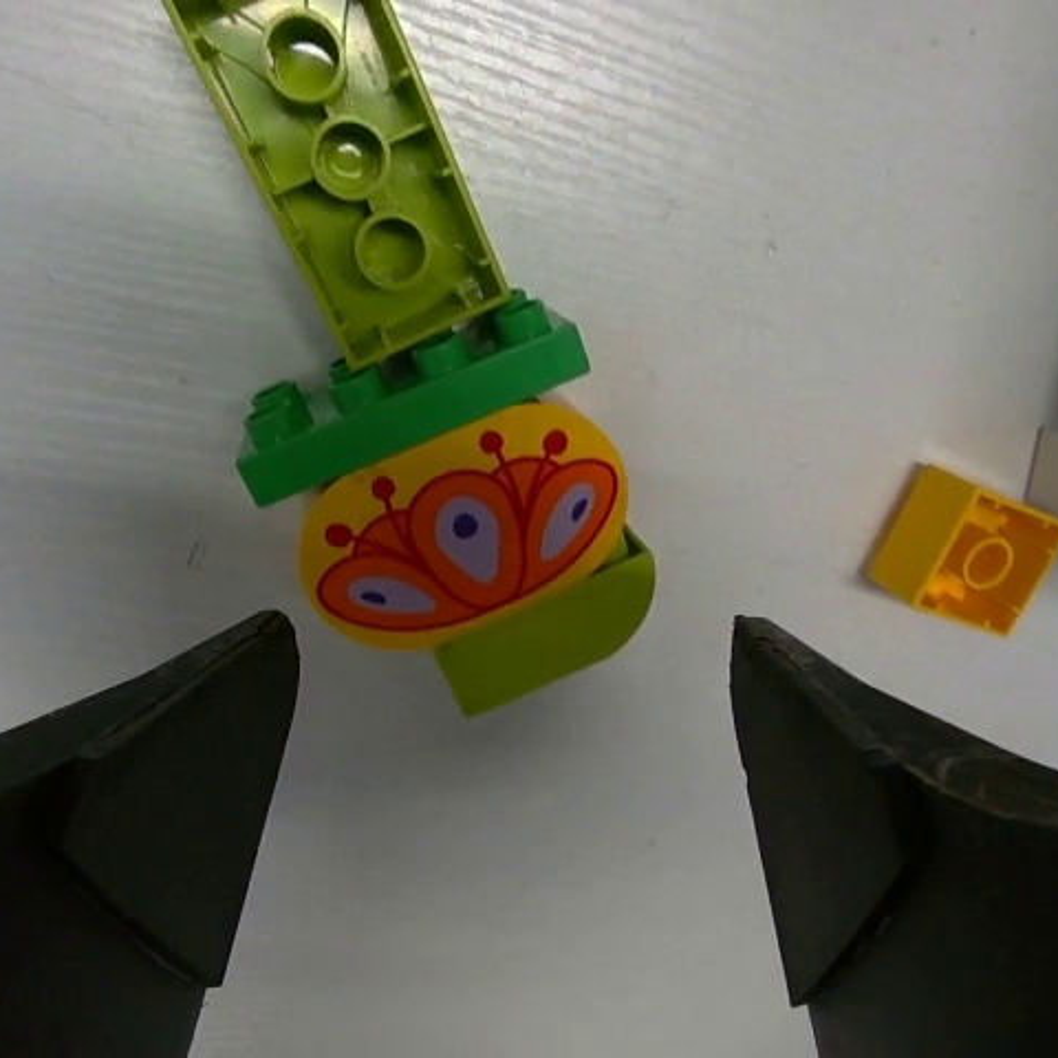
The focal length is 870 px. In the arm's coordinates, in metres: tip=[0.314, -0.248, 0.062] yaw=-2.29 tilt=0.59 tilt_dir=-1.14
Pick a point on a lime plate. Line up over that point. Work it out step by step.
Lime plate: pixel (342, 179)
Where the gripper would land: (489, 593)
Gap right in the image ≈ -0.021 m
Gap up in the image ≈ 0.074 m
Image right, in the arm's axes = (cos(yaw), sin(yaw)) = (cos(-2.29), sin(-2.29)) = (-0.659, -0.752)
Image up, in the arm's axes = (-sin(yaw), cos(yaw)) = (0.752, -0.659)
Move = gap right × image right + gap up × image up = -0.021 × (-0.659, -0.752) + 0.074 × (0.752, -0.659) = (0.069, -0.033) m
Goal = tip + move = (0.314, -0.248) + (0.069, -0.033) = (0.383, -0.281) m
Distance to move = √(0.069² + (-0.033)²) = 0.076 m
Lined up before the move (within 0.02 m)? 0.076 ≥ 0.02, so no
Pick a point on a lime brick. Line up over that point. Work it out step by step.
Lime brick: pixel (558, 631)
Where the gripper would land: (489, 593)
Gap right in the image ≈ 0.014 m
Gap up in the image ≈ -0.010 m
Image right, in the arm's axes = (cos(yaw), sin(yaw)) = (cos(-2.29), sin(-2.29)) = (-0.659, -0.752)
Image up, in the arm's axes = (-sin(yaw), cos(yaw)) = (0.752, -0.659)
Move = gap right × image right + gap up × image up = 0.014 × (-0.659, -0.752) + (-0.010) × (0.752, -0.659) = (-0.017, -0.004) m
Goal = tip + move = (0.314, -0.248) + (-0.017, -0.004) = (0.297, -0.252) m
Distance to move = √((-0.017)² + (-0.004)²) = 0.017 m
Lined up before the move (within 0.02 m)? 0.017 < 0.02, so yes
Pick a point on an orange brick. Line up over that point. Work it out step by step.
Orange brick: pixel (970, 554)
Where the gripper would land: (489, 593)
Gap right in the image ≈ 0.116 m
Gap up in the image ≈ -0.007 m (measured parallel to the ground, though from here the point appears above the landing spot)
Image right, in the arm's axes = (cos(yaw), sin(yaw)) = (cos(-2.29), sin(-2.29)) = (-0.659, -0.752)
Image up, in the arm's axes = (-sin(yaw), cos(yaw)) = (0.752, -0.659)
Move = gap right × image right + gap up × image up = 0.116 × (-0.659, -0.752) + (-0.007) × (0.752, -0.659) = (-0.082, -0.083) m
Goal = tip + move = (0.314, -0.248) + (-0.082, -0.083) = (0.232, -0.331) m
Distance to move = √((-0.082)² + (-0.083)²) = 0.117 m
Lined up before the move (within 0.02 m)? 0.117 ≥ 0.02, so no
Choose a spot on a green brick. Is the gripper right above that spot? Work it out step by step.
Green brick: pixel (415, 411)
Where the gripper would land: (489, 593)
Gap right in the image ≈ -0.012 m
Gap up in the image ≈ 0.036 m
Image right, in the arm's axes = (cos(yaw), sin(yaw)) = (cos(-2.29), sin(-2.29)) = (-0.659, -0.752)
Image up, in the arm's axes = (-sin(yaw), cos(yaw)) = (0.752, -0.659)
Move = gap right × image right + gap up × image up = -0.012 × (-0.659, -0.752) + 0.036 × (0.752, -0.659) = (0.035, -0.015) m
Goal = tip + move = (0.314, -0.248) + (0.035, -0.015) = (0.349, -0.263) m
Distance to move = √(0.035² + (-0.015)²) = 0.038 m
Lined up (within 0.02 m)? 0.038 ≥ 0.02, so no
